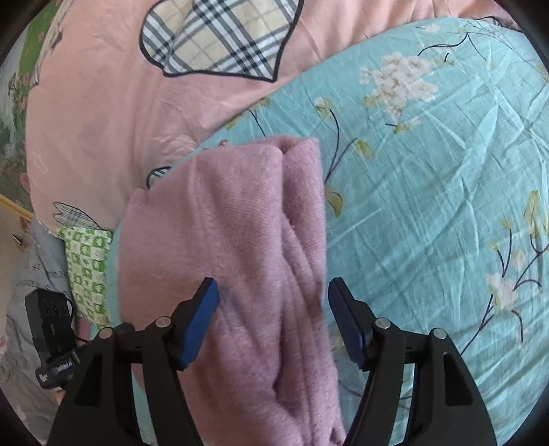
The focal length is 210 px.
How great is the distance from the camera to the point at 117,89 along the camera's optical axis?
17.1 cm

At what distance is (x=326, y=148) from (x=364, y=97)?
0.058 metres

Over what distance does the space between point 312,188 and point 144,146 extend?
273 mm

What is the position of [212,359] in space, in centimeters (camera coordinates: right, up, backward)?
(-3.8, -8.3, -10.9)

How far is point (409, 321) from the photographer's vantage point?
0.332 ft

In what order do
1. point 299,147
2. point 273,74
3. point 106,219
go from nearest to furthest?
point 299,147 < point 273,74 < point 106,219

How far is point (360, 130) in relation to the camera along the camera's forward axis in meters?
0.140

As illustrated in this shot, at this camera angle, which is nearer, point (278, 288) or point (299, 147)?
point (278, 288)

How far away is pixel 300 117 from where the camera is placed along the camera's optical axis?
0.176 meters

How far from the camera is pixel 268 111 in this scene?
199mm

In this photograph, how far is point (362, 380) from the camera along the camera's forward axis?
0.109m

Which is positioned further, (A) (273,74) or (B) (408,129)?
(A) (273,74)

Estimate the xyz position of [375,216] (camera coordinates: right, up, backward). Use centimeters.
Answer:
(6.6, 0.6, -12.6)

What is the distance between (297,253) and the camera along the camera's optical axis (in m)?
0.131

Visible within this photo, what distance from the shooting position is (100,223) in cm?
43.6

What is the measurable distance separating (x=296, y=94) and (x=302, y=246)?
0.152 meters

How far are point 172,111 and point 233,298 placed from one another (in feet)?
0.819
